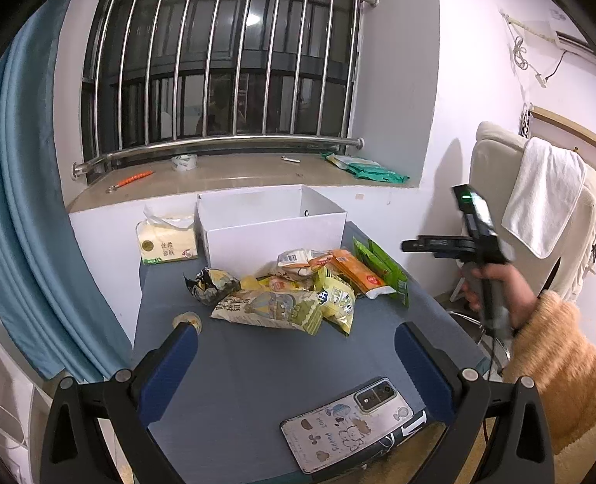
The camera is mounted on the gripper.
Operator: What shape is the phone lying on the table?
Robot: It is a flat rectangle with rounded corners.
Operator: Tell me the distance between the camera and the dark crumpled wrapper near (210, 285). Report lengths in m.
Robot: 0.353
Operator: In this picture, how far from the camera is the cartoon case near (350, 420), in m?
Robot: 0.223
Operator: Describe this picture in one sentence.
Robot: A gripper's jaws reach over a dark table with snack packets, a white box and a phone on it, while a person in a fuzzy sleeve holds another device on the right, near a curved window.
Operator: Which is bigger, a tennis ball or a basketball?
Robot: A basketball
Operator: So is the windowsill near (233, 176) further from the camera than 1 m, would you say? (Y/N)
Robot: N
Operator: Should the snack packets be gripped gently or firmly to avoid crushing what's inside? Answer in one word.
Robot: Gently
